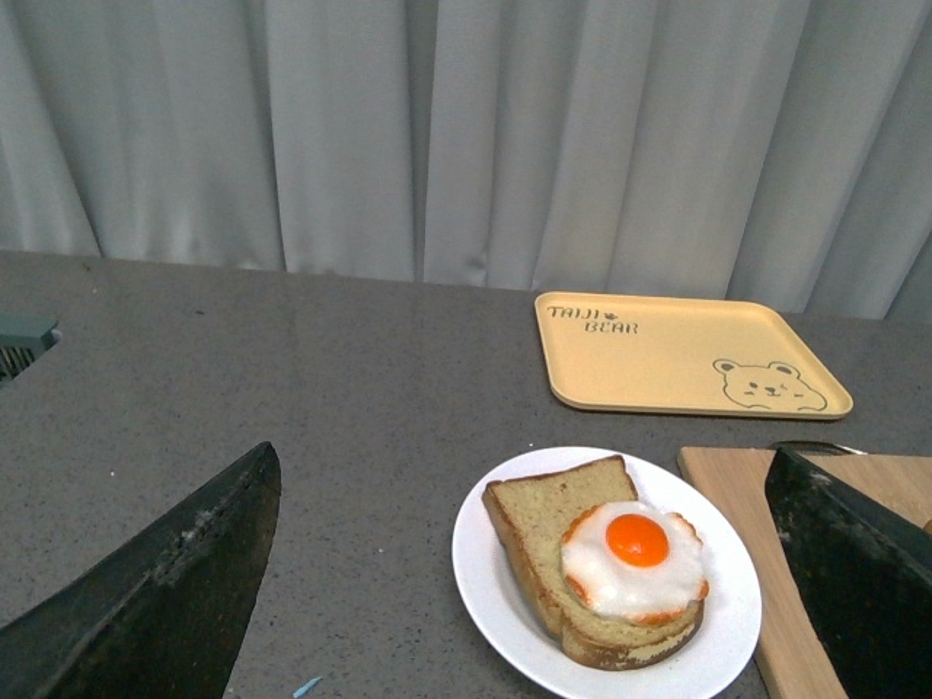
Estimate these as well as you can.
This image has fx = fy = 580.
<question>Side of the plate at (709, 661) with respect to the end effector: left or right?</question>
<answer>right</answer>
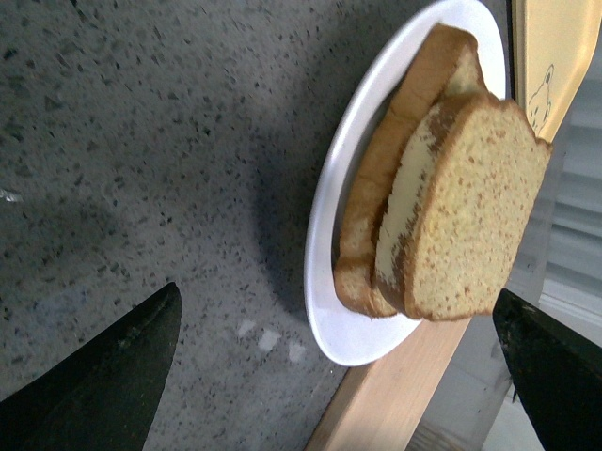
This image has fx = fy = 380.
<question>Side of the plate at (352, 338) with respect to the end effector: left or right?</question>
<answer>right</answer>
